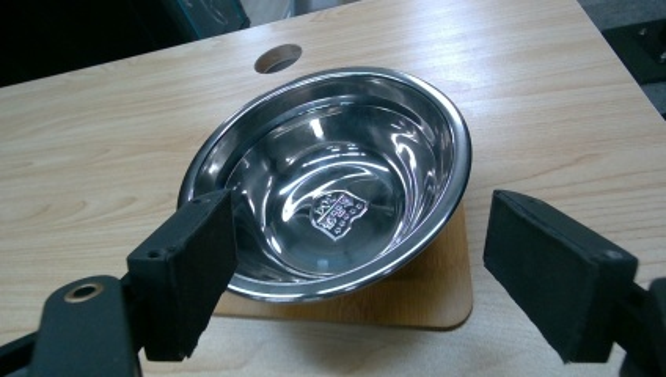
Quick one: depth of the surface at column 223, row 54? 0.375 meters.
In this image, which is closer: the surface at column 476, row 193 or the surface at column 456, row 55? The surface at column 476, row 193.
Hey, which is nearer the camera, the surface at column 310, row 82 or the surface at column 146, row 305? The surface at column 146, row 305.
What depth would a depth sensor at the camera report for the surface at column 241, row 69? 0.340 meters.
